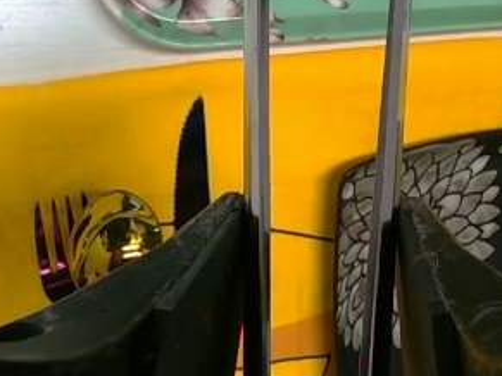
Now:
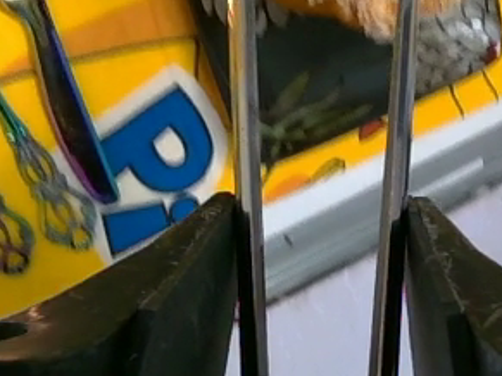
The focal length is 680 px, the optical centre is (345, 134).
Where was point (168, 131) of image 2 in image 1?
out of view
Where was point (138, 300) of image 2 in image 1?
on the gripper
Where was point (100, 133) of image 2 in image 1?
out of view
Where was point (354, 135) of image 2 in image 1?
out of view
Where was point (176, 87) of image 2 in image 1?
out of view
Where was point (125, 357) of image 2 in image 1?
on the gripper
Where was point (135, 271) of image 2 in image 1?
on the gripper
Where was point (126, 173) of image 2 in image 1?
out of view
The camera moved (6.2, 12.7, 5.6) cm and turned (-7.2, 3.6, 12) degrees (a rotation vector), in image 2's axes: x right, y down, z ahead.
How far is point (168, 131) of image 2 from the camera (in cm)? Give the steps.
Match in image 1: out of view, so can't triangulate
Depth ~ 34.1 cm
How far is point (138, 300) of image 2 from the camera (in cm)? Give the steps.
Match in image 1: it moves with the camera, so can't triangulate
Depth ~ 8.7 cm
